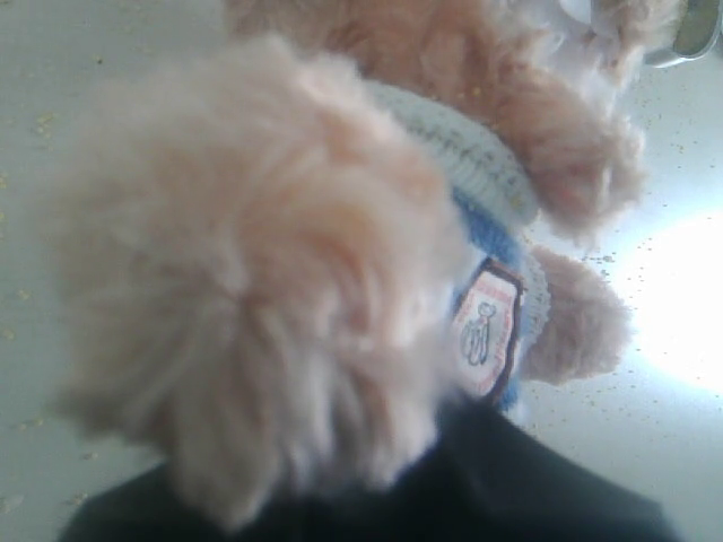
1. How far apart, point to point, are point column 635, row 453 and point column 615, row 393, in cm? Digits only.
4.9
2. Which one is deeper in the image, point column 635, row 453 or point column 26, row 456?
point column 635, row 453
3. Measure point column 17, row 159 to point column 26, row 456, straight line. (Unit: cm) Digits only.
9.0
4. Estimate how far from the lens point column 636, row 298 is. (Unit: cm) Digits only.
38.6
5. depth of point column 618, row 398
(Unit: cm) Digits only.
36.7
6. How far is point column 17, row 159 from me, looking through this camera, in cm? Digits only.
17.3
